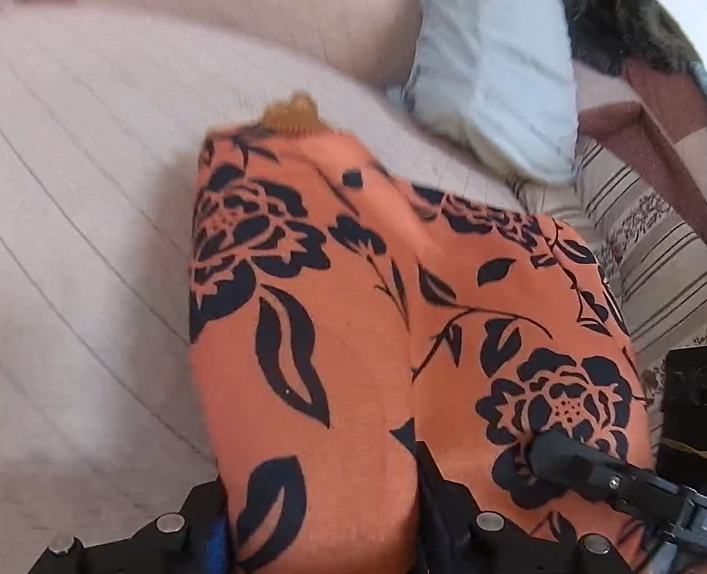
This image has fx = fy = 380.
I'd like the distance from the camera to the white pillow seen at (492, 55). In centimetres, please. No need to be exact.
36 cm
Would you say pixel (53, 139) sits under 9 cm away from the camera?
No
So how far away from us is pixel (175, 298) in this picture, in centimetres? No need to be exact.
15 cm
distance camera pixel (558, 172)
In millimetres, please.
537 mm
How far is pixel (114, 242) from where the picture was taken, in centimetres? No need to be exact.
14 cm
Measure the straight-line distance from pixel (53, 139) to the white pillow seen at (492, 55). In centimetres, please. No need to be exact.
43 cm
